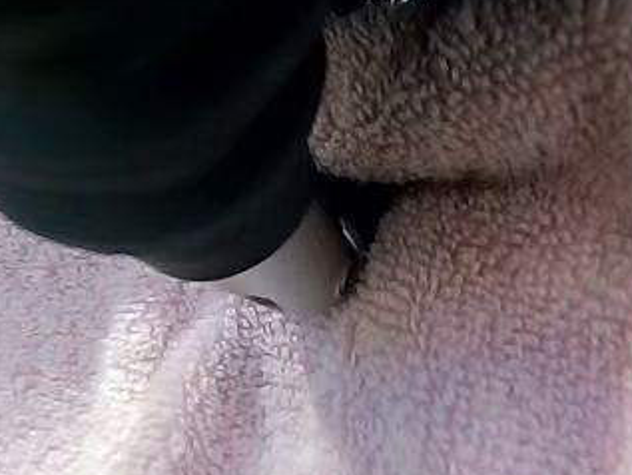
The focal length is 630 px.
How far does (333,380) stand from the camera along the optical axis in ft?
0.368

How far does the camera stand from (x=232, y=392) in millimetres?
116

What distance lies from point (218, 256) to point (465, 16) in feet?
0.168

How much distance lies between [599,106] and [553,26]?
0.014 metres

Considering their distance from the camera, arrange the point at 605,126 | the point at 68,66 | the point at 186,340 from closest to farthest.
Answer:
the point at 68,66, the point at 605,126, the point at 186,340

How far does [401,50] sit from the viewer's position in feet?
0.318

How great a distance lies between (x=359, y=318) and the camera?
111 mm

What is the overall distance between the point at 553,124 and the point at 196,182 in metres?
0.058

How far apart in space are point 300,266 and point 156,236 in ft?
0.101

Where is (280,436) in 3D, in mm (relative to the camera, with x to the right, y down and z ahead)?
(-6, 37, 115)

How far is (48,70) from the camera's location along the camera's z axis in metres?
0.051

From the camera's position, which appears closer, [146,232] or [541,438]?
[146,232]

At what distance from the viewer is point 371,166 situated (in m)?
0.103

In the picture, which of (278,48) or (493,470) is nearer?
(278,48)

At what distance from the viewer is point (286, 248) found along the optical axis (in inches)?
3.70

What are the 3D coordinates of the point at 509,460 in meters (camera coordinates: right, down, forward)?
(0.035, 0.041, 0.108)

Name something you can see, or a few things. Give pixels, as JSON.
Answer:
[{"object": "cloth", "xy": [457, 444]}]

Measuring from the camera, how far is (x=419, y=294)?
10.8cm
